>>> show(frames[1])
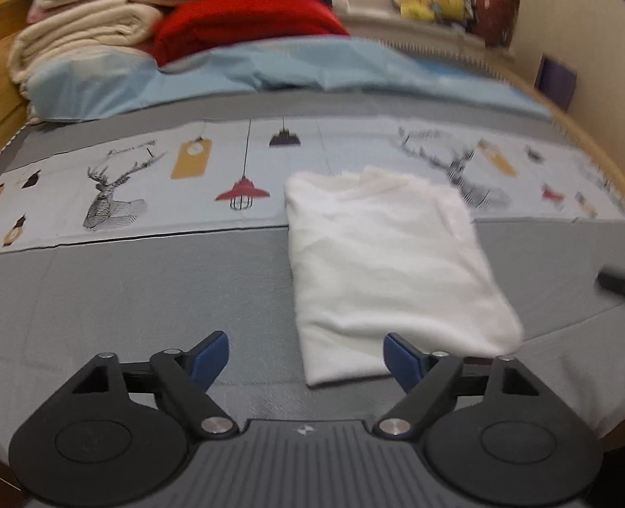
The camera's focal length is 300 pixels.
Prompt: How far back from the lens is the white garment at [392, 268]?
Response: approximately 30.1cm

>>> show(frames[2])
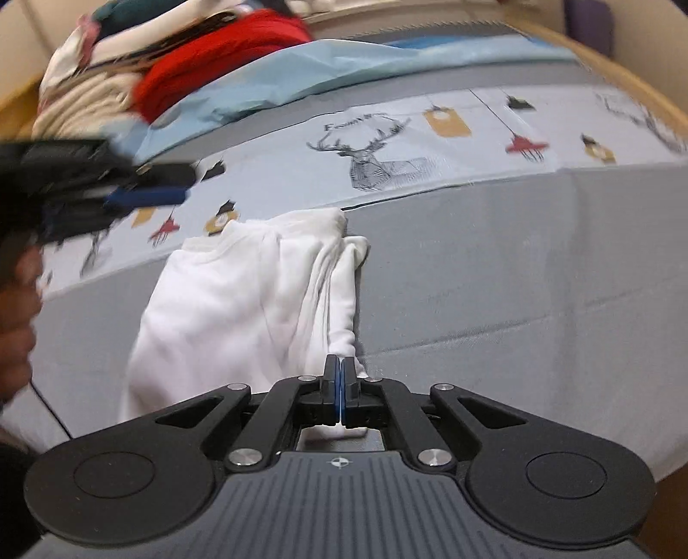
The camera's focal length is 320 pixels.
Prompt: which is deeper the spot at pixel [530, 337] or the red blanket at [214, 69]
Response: the red blanket at [214, 69]

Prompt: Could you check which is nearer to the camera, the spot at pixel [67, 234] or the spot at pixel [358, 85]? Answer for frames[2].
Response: the spot at pixel [67, 234]

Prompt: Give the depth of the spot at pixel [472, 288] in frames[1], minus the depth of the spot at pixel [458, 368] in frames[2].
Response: 4.2cm

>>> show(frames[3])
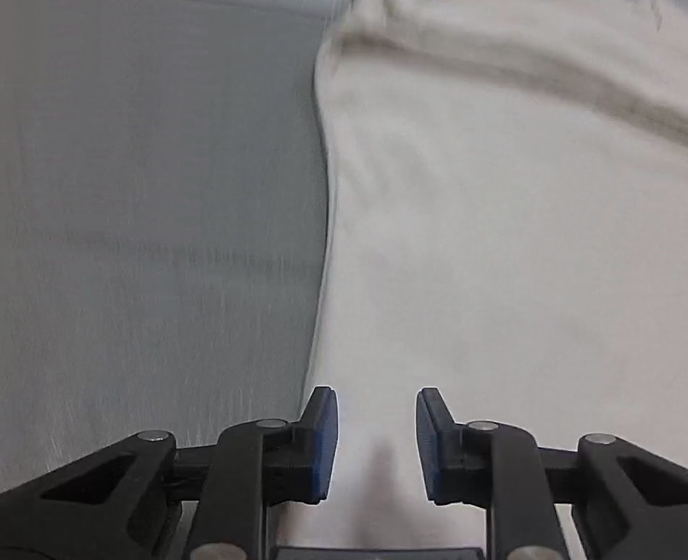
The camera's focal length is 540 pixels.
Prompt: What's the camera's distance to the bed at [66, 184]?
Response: approximately 23.7cm

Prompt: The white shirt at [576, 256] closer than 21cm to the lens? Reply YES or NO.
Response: NO

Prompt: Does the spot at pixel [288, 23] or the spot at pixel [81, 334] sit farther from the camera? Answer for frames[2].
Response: the spot at pixel [288, 23]

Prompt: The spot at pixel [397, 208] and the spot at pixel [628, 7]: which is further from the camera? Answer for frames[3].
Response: the spot at pixel [628, 7]

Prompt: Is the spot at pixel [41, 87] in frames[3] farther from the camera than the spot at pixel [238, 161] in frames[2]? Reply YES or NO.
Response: NO

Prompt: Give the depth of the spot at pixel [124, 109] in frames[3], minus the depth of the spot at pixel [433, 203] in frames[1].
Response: -9.4cm

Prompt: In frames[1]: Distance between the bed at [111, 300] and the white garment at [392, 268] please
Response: approximately 32.6cm

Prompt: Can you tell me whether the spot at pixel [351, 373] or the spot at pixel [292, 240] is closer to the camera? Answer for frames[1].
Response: the spot at pixel [351, 373]

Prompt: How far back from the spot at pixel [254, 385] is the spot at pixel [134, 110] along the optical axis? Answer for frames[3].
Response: approximately 4.5cm

